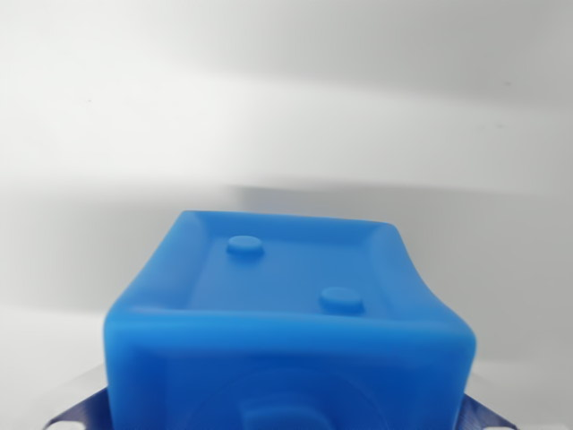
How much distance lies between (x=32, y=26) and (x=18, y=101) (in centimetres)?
2.0

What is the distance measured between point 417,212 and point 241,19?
0.229ft

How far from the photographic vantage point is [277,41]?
4.55 inches

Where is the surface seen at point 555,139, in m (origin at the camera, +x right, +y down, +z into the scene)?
(0.070, -0.021, 0.123)

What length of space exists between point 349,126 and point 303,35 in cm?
2.6

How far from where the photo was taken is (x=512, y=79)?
118 mm

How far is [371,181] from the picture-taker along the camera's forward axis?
126 millimetres

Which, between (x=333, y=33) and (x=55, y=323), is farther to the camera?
(x=55, y=323)

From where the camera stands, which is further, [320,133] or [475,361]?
[475,361]

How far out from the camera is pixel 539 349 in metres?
0.142

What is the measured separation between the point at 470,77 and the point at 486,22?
0.013 metres

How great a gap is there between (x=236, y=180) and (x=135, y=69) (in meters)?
0.038

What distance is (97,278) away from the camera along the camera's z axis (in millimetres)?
135

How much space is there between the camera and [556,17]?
0.374ft

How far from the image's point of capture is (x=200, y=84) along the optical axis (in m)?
0.119

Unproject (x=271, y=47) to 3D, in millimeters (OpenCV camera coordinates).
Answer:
(-6, -43, 116)

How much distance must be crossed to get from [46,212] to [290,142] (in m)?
0.072

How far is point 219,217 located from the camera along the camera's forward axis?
4.06 inches

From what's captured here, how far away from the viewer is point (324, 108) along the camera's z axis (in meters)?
0.120

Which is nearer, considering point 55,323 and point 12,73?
point 12,73

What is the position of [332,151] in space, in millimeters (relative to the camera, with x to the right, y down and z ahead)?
(11, -18, 124)
